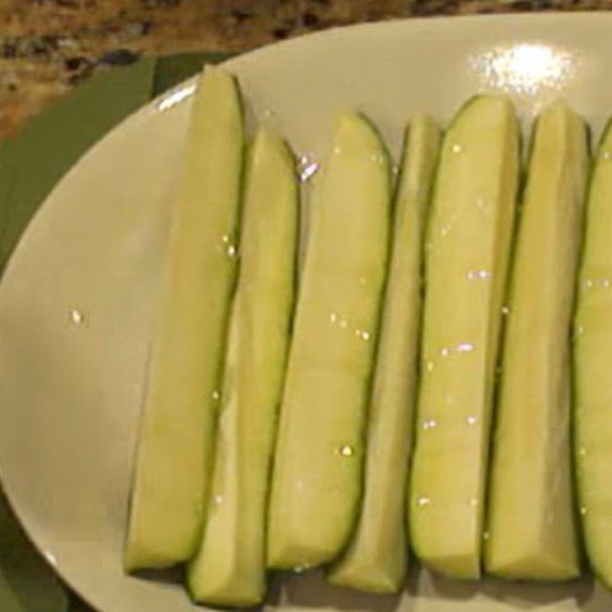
Question: How much distance separates the camera from the sliced zucchini @ 187,336? [centimeters] Leave out the unit.
Answer: 86.1

Question: gripper aperture needed for the sliced zucchini @ 187,336? [centimeters] Leave out the unit.
Answer: 2.3

Question: Please, the length of the sliced zucchini @ 187,336? [centimeters] Leave out the unit.
Answer: 17.0

